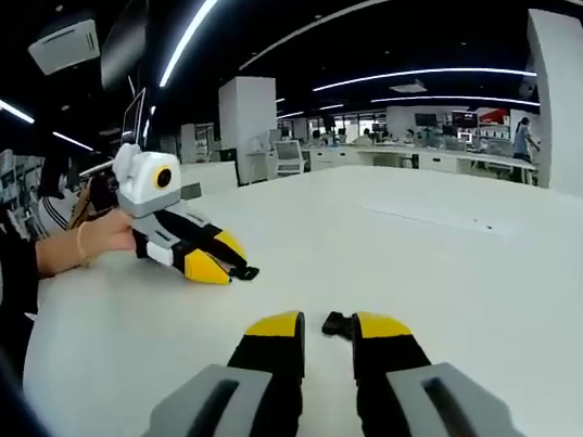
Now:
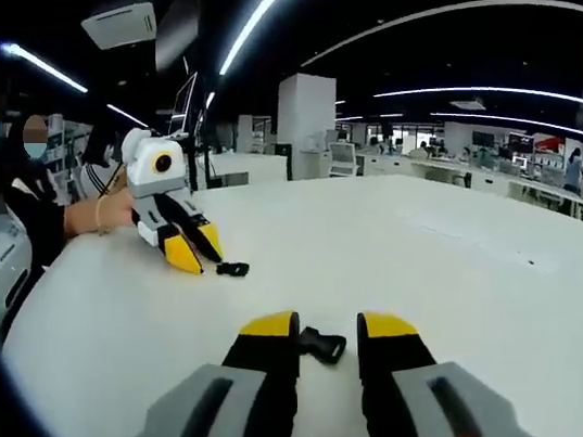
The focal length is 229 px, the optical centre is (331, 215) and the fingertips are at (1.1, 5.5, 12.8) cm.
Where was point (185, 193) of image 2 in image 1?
[182, 206]
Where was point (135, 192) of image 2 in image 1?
[135, 212]
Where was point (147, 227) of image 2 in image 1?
[159, 246]
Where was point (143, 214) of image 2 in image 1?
[151, 233]
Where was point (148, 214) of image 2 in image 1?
[155, 233]
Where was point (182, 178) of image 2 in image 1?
[178, 191]
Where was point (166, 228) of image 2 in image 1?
[180, 244]
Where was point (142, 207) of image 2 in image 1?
[146, 227]
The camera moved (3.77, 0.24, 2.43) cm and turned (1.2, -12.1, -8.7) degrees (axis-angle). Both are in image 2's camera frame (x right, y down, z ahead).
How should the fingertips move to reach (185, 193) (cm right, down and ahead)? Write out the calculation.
Match in image 1: (182, 206)
Lens distortion: too large to triangulate
Depth ~ 25.5 cm
Right of the camera ~ -19.2 cm
Down from the camera ~ -2.9 cm
From the fingertips = (right, down, depth) - fingertips = (-19.2, -2.9, 25.5) - (1.1, 5.5, 12.8) = (-20.3, -8.4, 12.7) cm
Is that point where the fingertips would close? no
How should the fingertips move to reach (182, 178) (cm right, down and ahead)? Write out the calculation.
Match in image 1: (178, 191)
Lens distortion: too large to triangulate
Depth ~ 25.0 cm
Right of the camera ~ -19.3 cm
Down from the camera ~ -4.8 cm
From the fingertips = (right, down, depth) - fingertips = (-19.3, -4.8, 25.0) - (1.1, 5.5, 12.8) = (-20.4, -10.3, 12.2) cm
Is that point where the fingertips would close? no
